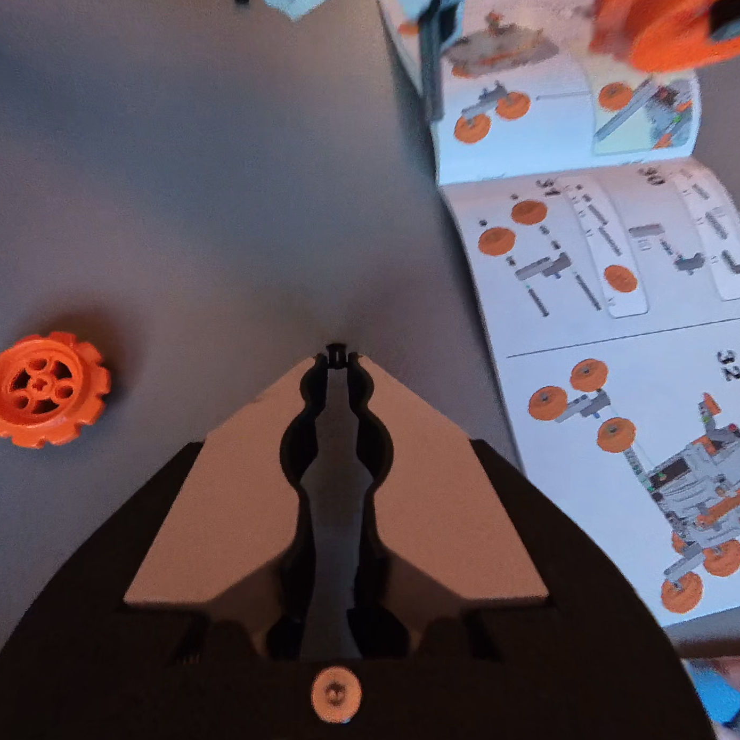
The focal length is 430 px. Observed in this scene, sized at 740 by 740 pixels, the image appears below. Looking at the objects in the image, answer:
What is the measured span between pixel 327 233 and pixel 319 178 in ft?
0.089

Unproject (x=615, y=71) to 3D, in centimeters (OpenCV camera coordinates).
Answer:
(10.7, -13.2, 20.7)

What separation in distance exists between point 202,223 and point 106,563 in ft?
0.475

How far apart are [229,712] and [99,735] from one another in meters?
0.014

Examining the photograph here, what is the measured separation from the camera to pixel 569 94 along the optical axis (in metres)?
0.200

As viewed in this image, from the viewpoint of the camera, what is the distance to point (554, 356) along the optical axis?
0.173 m

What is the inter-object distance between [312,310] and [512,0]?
19.9 cm

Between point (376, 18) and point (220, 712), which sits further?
point (376, 18)

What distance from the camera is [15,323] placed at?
5.92 inches

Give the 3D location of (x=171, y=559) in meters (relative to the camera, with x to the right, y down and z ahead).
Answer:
(-0.033, 0.031, 0.066)

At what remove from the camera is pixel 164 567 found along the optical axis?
0.213 feet

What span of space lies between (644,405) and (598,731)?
0.151 m

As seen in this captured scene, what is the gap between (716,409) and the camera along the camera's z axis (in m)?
0.176

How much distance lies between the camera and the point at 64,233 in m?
0.165

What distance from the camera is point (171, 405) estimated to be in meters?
0.149

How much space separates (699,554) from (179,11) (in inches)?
12.55

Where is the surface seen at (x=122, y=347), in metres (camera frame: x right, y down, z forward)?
(-0.092, -0.008, 0.153)

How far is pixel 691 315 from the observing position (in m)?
0.186

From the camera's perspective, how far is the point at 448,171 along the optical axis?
7.60 inches
